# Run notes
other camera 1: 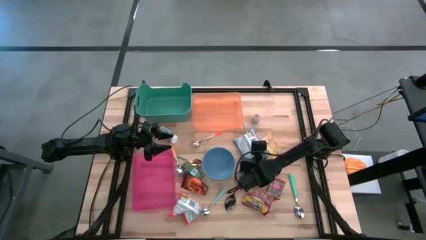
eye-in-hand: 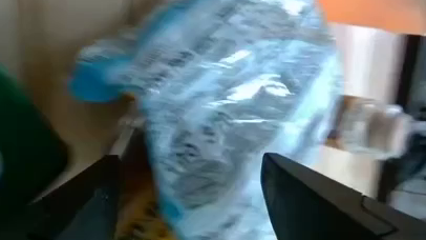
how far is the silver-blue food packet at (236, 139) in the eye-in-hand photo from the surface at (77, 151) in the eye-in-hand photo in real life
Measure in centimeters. 6.4
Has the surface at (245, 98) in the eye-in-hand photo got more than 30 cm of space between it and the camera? nope
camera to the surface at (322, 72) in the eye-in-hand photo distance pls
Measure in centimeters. 16.3
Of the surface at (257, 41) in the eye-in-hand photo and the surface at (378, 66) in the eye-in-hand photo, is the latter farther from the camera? yep
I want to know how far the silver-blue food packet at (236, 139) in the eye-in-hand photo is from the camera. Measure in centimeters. 12.5
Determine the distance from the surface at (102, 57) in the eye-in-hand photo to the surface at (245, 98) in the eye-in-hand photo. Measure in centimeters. 5.5
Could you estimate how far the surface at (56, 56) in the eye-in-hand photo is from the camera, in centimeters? 11.9
